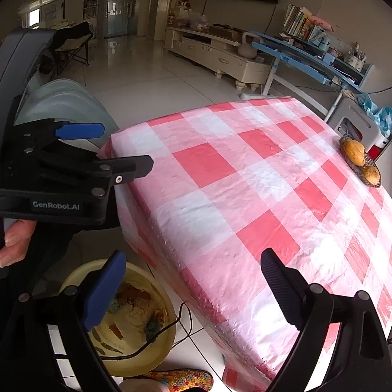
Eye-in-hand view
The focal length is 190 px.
### The desk at (254, 196) and the yellow bin at (169, 341): distance in cm?
26

### Not the pixel distance, the real one: how far is the trash at (136, 314) from the spot at pixel (285, 228) in cm?
40

### Looking from the camera, how much further away is the spot at pixel (208, 101) than the trash at (136, 314) in cm?
82

### Not the pixel distance, the real one: how far is the spot at pixel (103, 275) from the spot at pixel (55, 292) in cm?
58

### Say the depth of the desk at (254, 196). Use cm.
20

